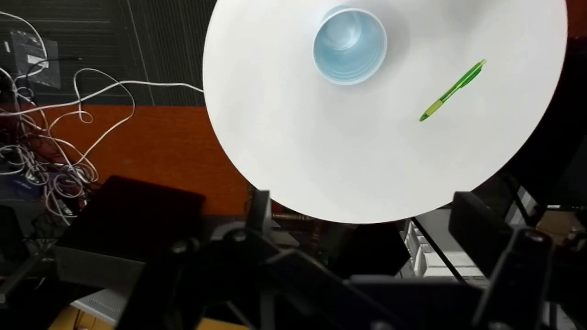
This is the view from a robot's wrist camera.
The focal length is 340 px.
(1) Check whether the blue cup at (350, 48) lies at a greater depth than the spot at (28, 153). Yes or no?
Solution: No.
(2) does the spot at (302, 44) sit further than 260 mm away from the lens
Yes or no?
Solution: Yes.
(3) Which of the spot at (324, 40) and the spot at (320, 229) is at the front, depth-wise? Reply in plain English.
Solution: The spot at (324, 40) is nearer the lens.
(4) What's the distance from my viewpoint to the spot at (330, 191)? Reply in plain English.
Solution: Depth: 707 mm.
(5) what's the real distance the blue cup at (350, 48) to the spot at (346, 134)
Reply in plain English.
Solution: Around 162 mm, point to point.
